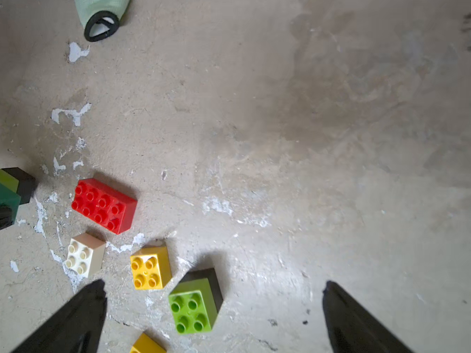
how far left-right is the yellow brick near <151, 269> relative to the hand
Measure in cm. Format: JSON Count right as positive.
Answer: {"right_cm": -5.6}
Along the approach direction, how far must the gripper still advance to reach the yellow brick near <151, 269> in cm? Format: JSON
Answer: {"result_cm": 9.7}
